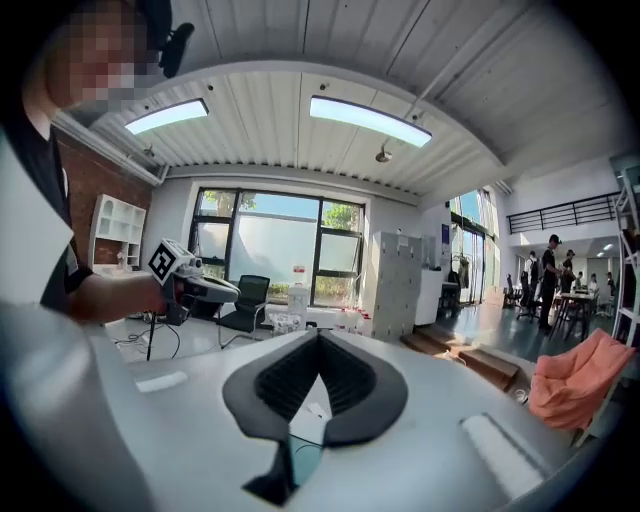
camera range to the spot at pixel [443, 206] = 304 centimetres
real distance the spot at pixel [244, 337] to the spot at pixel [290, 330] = 87 centimetres
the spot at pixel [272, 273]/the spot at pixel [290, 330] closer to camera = The spot at pixel [290, 330]
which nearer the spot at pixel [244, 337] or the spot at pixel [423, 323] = The spot at pixel [244, 337]
